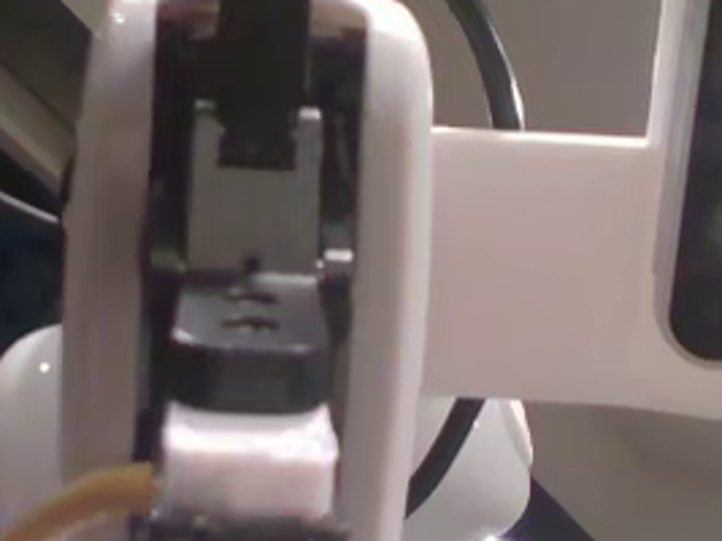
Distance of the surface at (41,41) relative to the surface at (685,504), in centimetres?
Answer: 191.0
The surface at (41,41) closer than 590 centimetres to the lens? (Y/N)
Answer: Y
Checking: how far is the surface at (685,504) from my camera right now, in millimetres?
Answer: 3746
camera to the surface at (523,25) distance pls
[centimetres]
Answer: 243.8
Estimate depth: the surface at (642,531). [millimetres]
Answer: 3764
